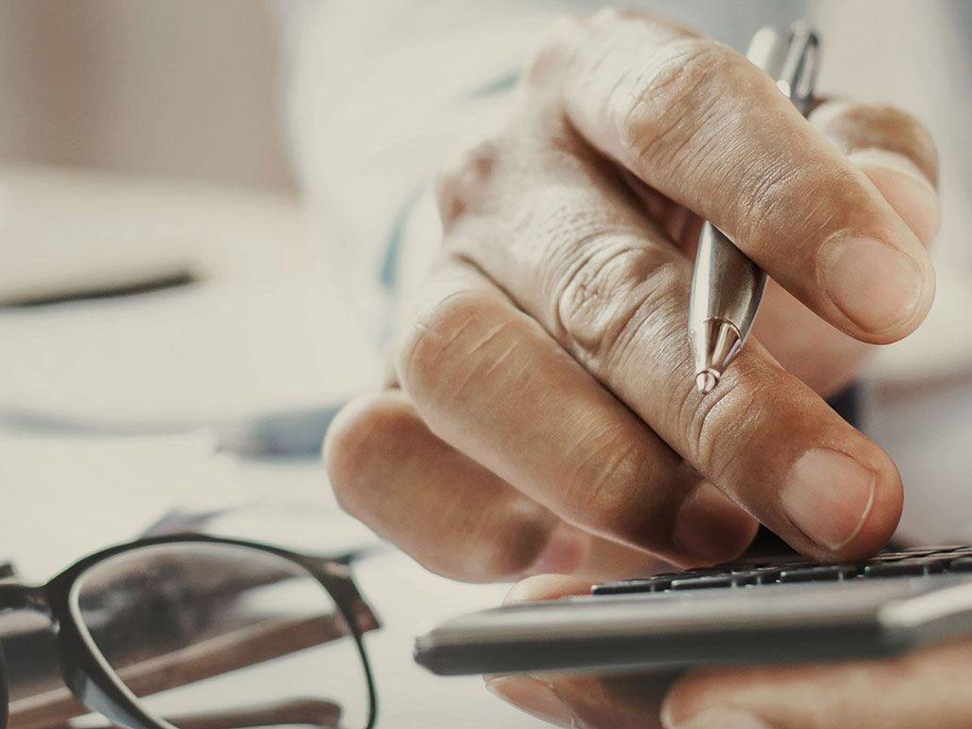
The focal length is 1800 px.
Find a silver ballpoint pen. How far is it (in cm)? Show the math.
Pixel: (717, 252)
Opposite edges: (698, 389), (797, 21)
Apparent size = sqrt((797 - 698)^2 + (389 - 21)^2) = 381 px
Real size ≈ 6.7 cm
Distance = focal length * real size / apparent size = 1800 * 6.7 / 381 = 31.7 cm
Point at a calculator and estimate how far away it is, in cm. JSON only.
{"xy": [757, 610], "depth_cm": 23.6}
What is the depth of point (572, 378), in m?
0.34
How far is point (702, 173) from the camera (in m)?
0.33
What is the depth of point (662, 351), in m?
0.33
